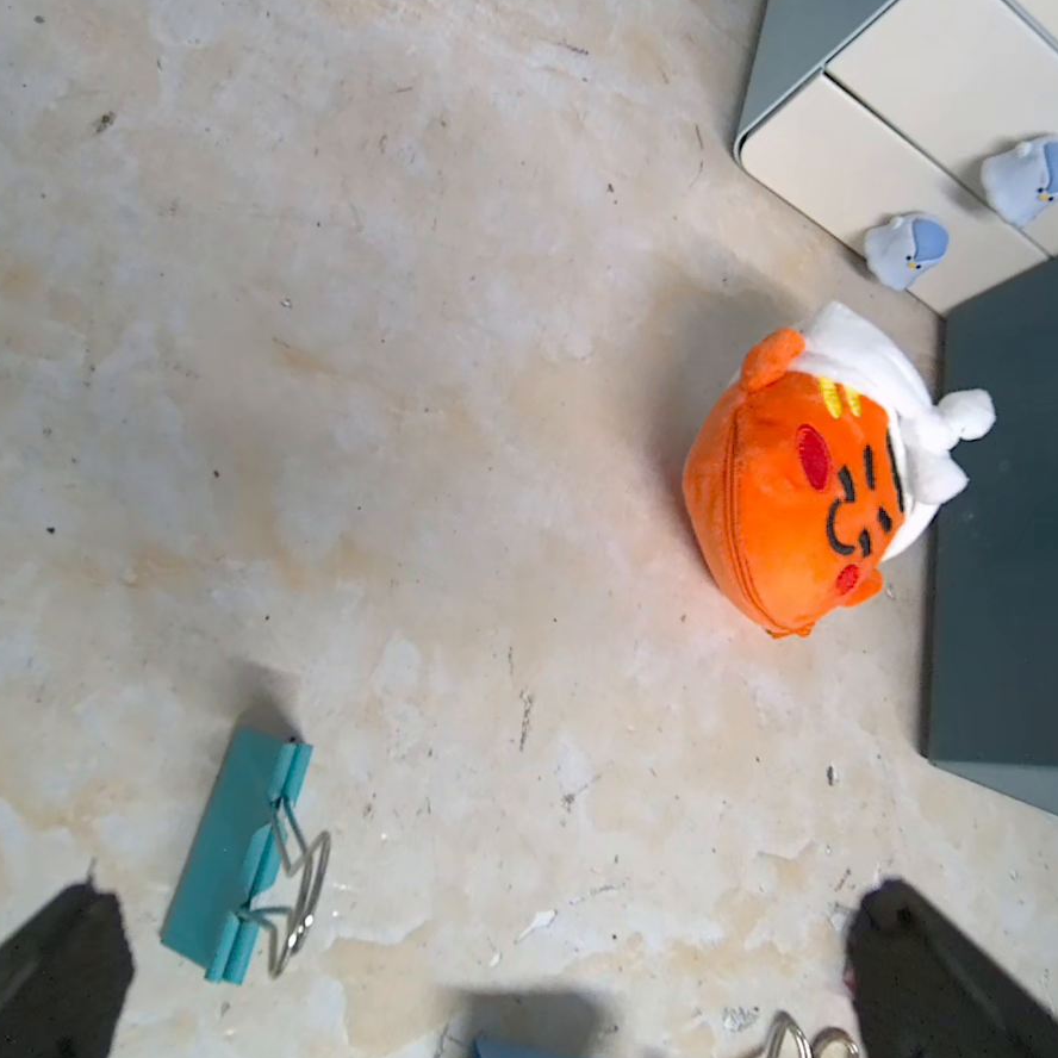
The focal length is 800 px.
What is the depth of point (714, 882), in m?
0.267
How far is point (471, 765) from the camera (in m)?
0.242
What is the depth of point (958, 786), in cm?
32.7
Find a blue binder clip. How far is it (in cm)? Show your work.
Pixel: (248, 842)
Edge pixels: (194, 838), (322, 884)
Size in pixels = √((322 - 194)² + (884 - 838)²) = 136 px
Actual size ≈ 3.5 cm
Depth = focal length · actual size / size in pixels = 800 · 3.5 / 136 = 20.6 cm
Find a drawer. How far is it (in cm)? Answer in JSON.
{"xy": [963, 79], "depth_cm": 29.5}
